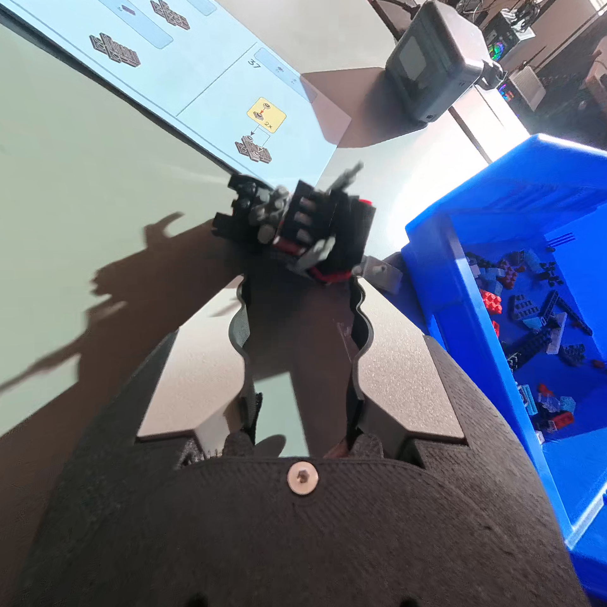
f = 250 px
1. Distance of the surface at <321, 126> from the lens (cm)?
It's about 21.4 cm away.
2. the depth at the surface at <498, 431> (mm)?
64 mm or so.
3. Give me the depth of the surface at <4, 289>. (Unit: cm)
Depth: 10.9 cm.
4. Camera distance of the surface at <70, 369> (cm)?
The camera is 11.1 cm from the surface at <70, 369>.
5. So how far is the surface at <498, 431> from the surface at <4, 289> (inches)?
Close to 7.3 in.
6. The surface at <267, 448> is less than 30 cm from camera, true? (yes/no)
yes
